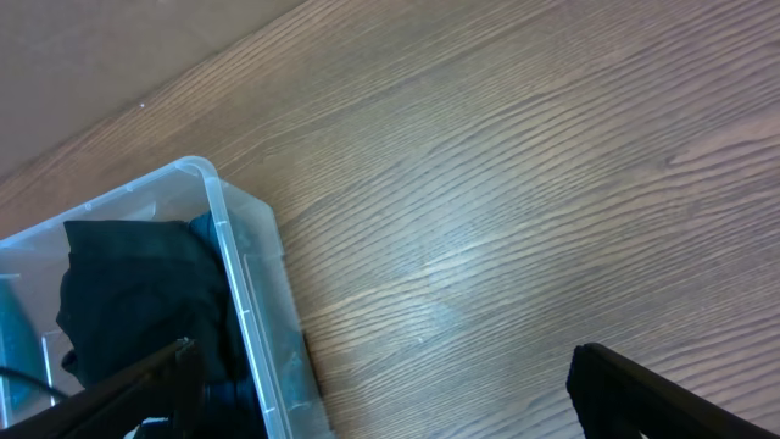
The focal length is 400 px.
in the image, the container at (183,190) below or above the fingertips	above
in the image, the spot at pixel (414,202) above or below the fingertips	above
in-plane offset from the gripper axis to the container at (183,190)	left: 8 in; down: 3 in
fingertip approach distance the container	12 in
